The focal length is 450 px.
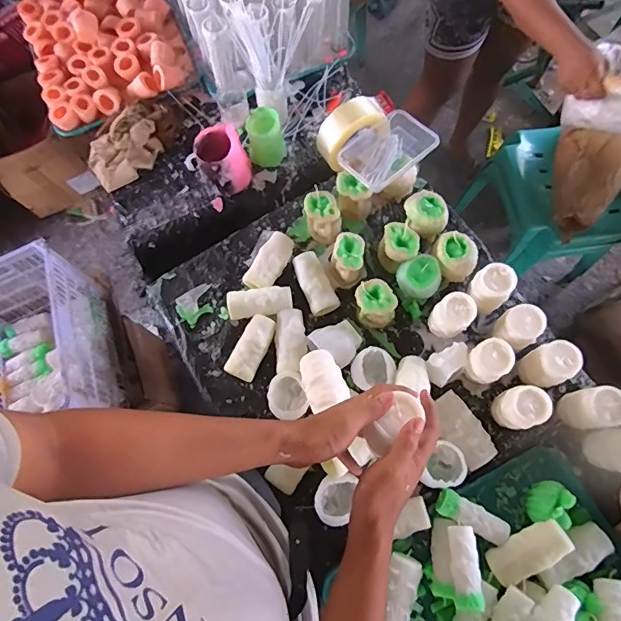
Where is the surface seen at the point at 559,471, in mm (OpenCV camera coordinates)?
(398, 257, 717)

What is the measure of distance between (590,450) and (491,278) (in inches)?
11.85

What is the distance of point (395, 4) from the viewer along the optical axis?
1954mm

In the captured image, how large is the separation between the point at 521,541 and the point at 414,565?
0.156 metres

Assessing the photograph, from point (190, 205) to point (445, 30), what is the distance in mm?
834

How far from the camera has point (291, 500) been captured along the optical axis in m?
0.722

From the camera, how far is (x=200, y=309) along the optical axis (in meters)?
0.826

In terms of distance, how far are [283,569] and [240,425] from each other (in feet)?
0.569

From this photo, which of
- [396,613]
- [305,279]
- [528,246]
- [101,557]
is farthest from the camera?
[528,246]

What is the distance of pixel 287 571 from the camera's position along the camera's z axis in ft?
1.629

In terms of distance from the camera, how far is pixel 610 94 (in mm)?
798

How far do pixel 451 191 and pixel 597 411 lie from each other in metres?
1.153

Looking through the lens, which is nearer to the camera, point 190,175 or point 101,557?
point 101,557

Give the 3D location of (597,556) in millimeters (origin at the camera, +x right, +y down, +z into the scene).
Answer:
(403, 346, 632)

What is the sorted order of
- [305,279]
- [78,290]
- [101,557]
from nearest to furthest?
[101,557], [305,279], [78,290]

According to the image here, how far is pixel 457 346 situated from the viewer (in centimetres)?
72.5

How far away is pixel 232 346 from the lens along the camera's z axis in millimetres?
793

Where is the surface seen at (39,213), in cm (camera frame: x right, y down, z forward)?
(-97.2, -34.7, 161.5)

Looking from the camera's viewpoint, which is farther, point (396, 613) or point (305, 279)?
point (305, 279)

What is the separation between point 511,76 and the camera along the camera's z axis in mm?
1560

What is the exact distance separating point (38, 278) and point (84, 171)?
2.040ft

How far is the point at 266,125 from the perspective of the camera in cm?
83.9

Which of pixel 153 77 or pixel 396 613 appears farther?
pixel 153 77
